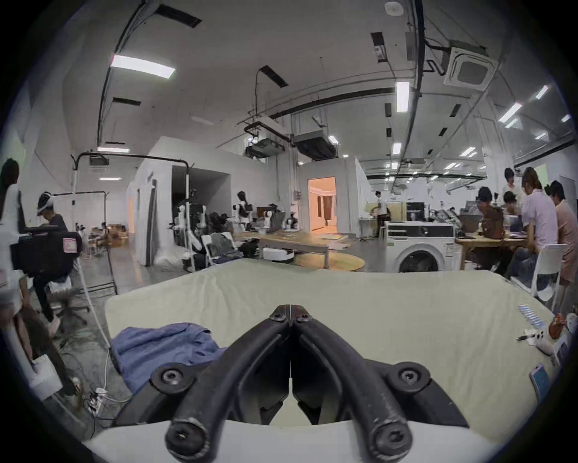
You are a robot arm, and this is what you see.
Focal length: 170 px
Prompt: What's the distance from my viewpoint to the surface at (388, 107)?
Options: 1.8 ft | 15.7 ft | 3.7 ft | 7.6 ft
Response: 15.7 ft

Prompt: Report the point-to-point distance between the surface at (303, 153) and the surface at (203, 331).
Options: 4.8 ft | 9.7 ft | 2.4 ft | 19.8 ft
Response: 19.8 ft

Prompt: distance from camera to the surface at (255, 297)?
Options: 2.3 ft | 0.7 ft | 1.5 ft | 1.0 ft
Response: 2.3 ft

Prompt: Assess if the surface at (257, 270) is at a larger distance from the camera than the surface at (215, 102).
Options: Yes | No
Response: No

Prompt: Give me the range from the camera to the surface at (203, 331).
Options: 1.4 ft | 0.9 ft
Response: 1.4 ft

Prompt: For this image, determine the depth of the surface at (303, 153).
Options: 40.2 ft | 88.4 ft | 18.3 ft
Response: 18.3 ft

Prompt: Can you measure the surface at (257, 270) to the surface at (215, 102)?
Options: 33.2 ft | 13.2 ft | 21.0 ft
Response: 21.0 ft

